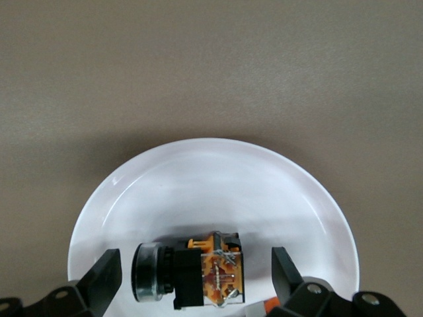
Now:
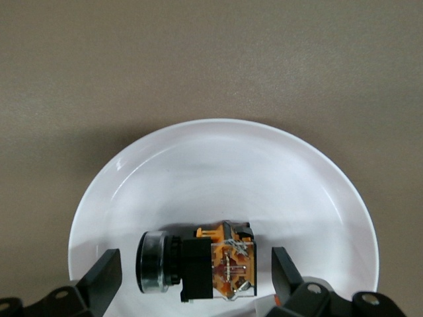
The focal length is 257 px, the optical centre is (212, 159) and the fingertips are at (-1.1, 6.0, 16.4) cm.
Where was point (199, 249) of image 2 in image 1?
[190, 259]
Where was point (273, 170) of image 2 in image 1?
[260, 183]
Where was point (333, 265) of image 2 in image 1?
[317, 270]
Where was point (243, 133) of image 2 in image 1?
[232, 150]
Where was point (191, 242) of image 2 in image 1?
[183, 253]
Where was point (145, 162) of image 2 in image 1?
[140, 177]
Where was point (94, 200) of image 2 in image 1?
[92, 212]
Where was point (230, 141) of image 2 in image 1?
[220, 157]
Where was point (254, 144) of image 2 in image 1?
[241, 160]
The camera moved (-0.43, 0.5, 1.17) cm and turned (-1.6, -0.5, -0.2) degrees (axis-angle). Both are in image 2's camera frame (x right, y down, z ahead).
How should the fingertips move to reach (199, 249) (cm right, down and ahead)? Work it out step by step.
Match in image 1: (190, 259)
Lens distortion: small
Without the rotation = (190, 259) rotated by (1.6, 0.5, 0.2) degrees = (192, 251)
Shift in x = 192 - 199 = -7 px, too small to triangulate
Depth: about 14.3 cm
Right of the camera = (x - centre x) * depth / focal length = (199 - 212) * 14.3 / 257 = -0.7 cm
Down from the camera = (y - centre y) * depth / focal length = (249 - 159) * 14.3 / 257 = 5.0 cm
From the fingertips = (right, down, depth) - fingertips = (-0.7, 5.0, 14.3) - (-1.1, 6.0, 16.4) = (0.4, -1.0, -2.1) cm
Would closing now pinch that exact spot? maybe
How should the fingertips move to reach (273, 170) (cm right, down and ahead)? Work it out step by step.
Match in image 1: (260, 183)
Lens distortion: small
Without the rotation = (260, 183) rotated by (1.6, 0.5, 0.2) degrees = (262, 176)
Shift in x = 262 - 273 = -11 px
Pixels from centre = 262 - 212 = 50 px
Depth = (focal length * move right - pixels from centre * move ahead) / shift = (257 * (-0.43) - 50 * 1.17) / (-11) = (-110.51 - 58.5) / (-11) = -169.01 / (-11) = 15.4 cm
Right of the camera = (x - centre x) * depth / focal length = (273 - 212) * 15.4 / 257 = 3.7 cm
Down from the camera = (y - centre y) * depth / focal length = (170 - 159) * 15.4 / 257 = 0.7 cm
From the fingertips = (right, down, depth) - fingertips = (3.7, 0.7, 15.4) - (-1.1, 6.0, 16.4) = (4.8, -5.3, -1.0) cm
Would closing now pinch that exact spot? no
